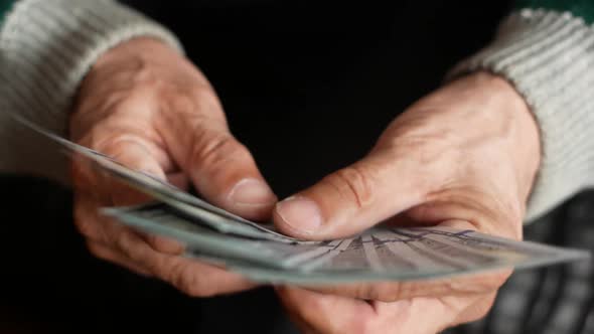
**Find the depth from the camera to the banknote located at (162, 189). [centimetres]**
About 35.6 centimetres.

